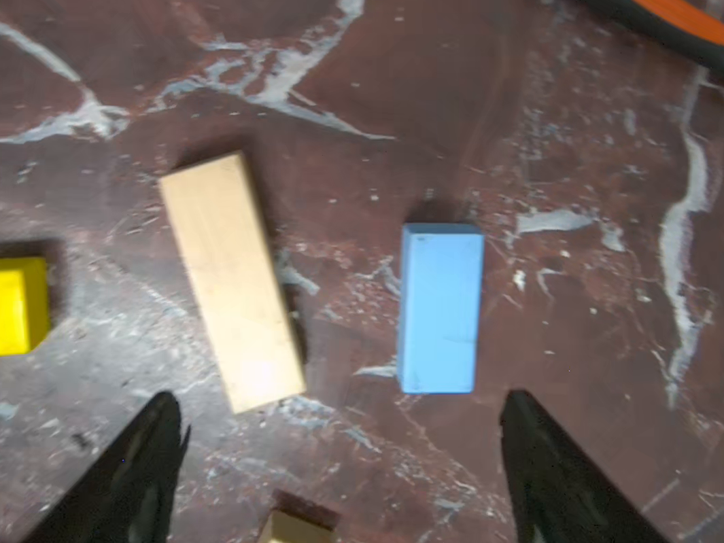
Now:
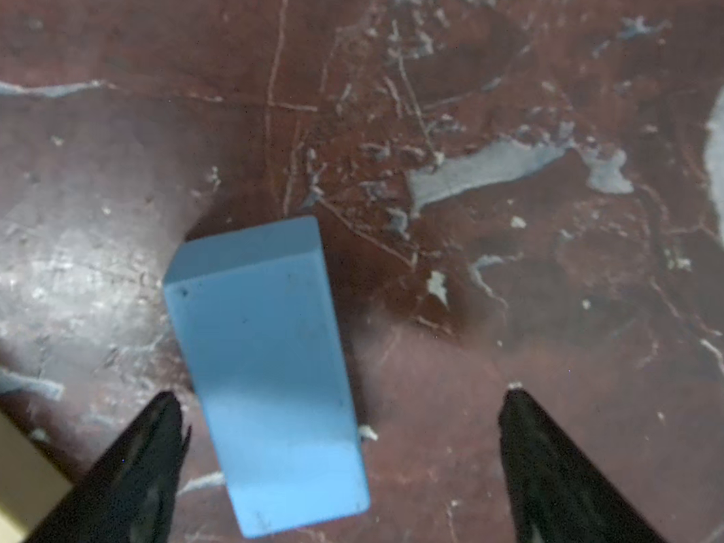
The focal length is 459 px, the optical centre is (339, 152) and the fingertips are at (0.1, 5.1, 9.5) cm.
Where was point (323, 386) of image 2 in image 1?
[467, 310]
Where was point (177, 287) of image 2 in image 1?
[417, 236]
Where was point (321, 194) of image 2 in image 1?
[475, 214]
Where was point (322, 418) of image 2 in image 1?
[462, 327]
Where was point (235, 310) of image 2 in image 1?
[439, 255]
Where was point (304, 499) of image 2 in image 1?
[441, 374]
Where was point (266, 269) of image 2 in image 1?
[458, 237]
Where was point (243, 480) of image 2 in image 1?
[414, 351]
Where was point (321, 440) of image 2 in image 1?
[459, 340]
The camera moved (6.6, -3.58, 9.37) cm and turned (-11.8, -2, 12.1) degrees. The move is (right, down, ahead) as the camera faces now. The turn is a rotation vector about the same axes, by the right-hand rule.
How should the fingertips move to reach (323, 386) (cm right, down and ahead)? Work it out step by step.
In image 1: (467, 310)
Lens distortion: small
Without the rotation = (467, 310) rotated by (11.8, 2, -12.1) degrees = (498, 181)
Parallax in y = 181 - 386 = -205 px
Pixels from centre = 181 - 152 = 29 px
Depth = (focal length * move down - pixels from centre * move ahead) / parallax = (459 * (-3.58) - 29 * 9.37) / (-205) = (-1643.22 - 271.73) / (-205) = -1914.95 / (-205) = 9.3 cm
Right of the camera ~ -0.3 cm
Down from the camera ~ 4.4 cm
From the fingertips = (right, down, depth) - fingertips = (-0.3, 4.4, 9.3) - (0.1, 5.1, 9.5) = (-0.4, -0.7, -0.2) cm
Is that point where the fingertips would close? yes
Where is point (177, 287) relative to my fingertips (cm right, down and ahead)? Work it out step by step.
In image 1: (417, 236)
Lens distortion: small
Without the rotation = (417, 236) rotated by (11.8, 2, -12.1) degrees = (438, 122)
Parallax in x = 438 - 177 = 261 px
Pixels from centre = 438 - 339 = 99 px
Depth = (focal length * move right - pixels from centre * move ahead) / parallax = (459 * 6.6 - 99 * 9.37) / 261 = (3029.4 - 927.63) / 261 = 2101.77 / 261 = 8.1 cm
Right of the camera ~ -2.9 cm
Down from the camera ~ 2.2 cm
From the fingertips = (right, down, depth) - fingertips = (-2.9, 2.2, 8.1) - (0.1, 5.1, 9.5) = (-3.0, -2.9, -1.4) cm
Is that point where the fingertips would close? no
